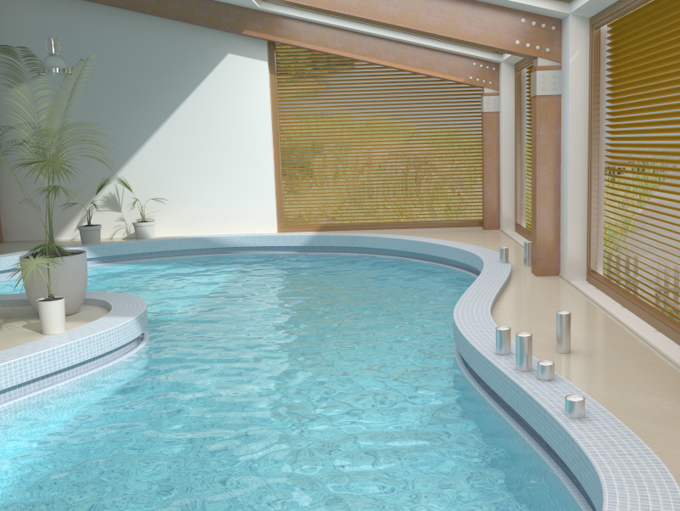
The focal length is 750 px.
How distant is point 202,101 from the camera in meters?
14.4

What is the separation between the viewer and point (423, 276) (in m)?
11.0

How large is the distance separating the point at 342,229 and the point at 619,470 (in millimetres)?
11370

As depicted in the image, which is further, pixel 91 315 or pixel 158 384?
pixel 91 315

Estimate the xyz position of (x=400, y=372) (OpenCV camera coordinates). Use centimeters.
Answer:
(52, 100, 646)

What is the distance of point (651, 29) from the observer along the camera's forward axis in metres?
7.18

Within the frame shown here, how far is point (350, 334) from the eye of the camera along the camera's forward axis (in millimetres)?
7832

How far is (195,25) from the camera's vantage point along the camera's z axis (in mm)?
14247

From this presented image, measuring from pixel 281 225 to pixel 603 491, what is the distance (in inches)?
465

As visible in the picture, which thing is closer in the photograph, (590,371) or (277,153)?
(590,371)

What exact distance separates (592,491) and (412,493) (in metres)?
1.00

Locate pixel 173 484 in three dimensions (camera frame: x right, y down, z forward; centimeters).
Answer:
(-99, 135, 449)

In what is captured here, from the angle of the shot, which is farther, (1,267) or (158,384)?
(1,267)

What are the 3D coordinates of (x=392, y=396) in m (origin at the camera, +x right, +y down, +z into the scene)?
(0.41, 1.10, 5.84)

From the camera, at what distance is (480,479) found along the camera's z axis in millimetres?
4352

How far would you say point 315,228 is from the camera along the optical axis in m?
14.8

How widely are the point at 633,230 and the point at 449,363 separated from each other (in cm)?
1239

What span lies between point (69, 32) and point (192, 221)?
417cm

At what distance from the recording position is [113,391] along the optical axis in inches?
247

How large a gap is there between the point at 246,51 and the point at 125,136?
2.84 metres

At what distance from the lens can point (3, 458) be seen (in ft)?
16.4

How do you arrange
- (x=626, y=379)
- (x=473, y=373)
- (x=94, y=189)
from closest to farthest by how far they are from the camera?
(x=626, y=379) → (x=473, y=373) → (x=94, y=189)

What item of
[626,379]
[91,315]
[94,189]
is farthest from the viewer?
[94,189]
